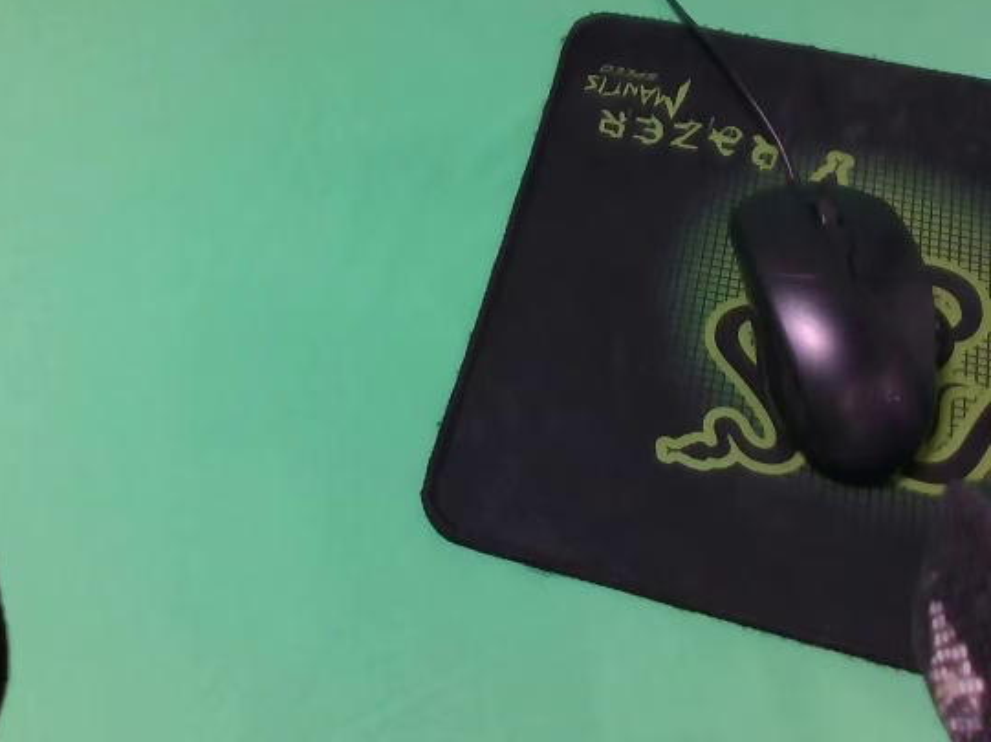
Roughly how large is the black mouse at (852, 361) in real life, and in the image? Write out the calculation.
True span ≈ 10.9 cm
Opposite edges: (814, 184), (879, 481)
Span in pixels = √((879 - 814)² + (481 - 184)²) = 304 px
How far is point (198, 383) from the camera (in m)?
0.397
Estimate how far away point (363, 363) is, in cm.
39.9
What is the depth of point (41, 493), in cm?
37.7
